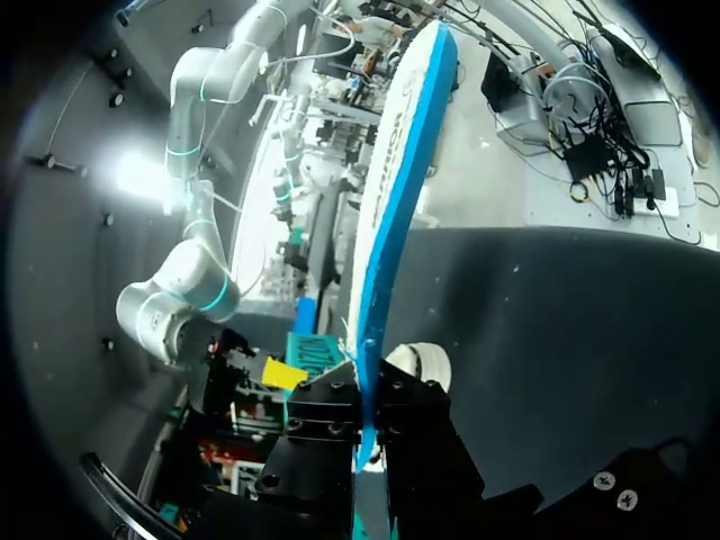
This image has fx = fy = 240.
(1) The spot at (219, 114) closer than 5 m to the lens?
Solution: Yes.
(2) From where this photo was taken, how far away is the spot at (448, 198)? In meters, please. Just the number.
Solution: 1.51
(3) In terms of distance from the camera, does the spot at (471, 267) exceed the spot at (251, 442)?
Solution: No.
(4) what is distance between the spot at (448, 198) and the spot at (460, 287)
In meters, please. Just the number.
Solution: 1.44
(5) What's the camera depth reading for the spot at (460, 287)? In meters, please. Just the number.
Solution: 0.26
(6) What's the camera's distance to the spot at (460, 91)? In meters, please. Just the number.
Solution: 1.41
